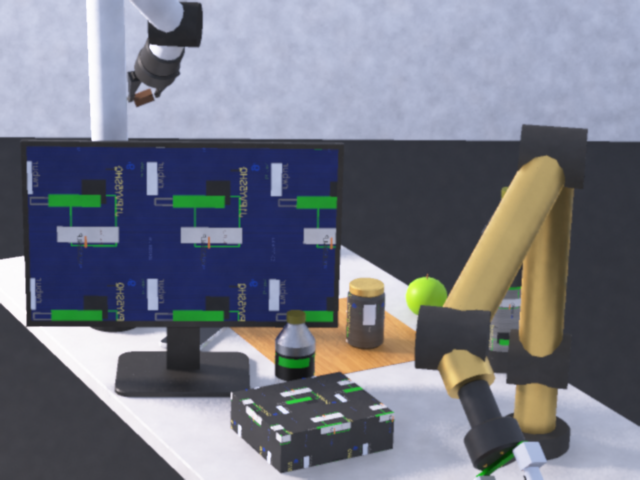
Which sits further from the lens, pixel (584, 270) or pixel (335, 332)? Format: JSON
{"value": "pixel (584, 270)"}
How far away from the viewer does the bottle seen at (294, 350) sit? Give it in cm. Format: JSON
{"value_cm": 282}
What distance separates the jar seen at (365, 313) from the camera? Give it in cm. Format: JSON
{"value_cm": 305}
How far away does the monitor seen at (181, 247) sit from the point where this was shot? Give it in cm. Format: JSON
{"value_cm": 287}
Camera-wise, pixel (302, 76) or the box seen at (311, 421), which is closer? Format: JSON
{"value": "box seen at (311, 421)"}
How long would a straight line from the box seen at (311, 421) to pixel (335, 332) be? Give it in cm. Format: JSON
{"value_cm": 50}
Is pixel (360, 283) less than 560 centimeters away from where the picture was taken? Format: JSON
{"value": true}
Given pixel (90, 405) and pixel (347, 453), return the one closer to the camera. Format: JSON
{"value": "pixel (347, 453)"}
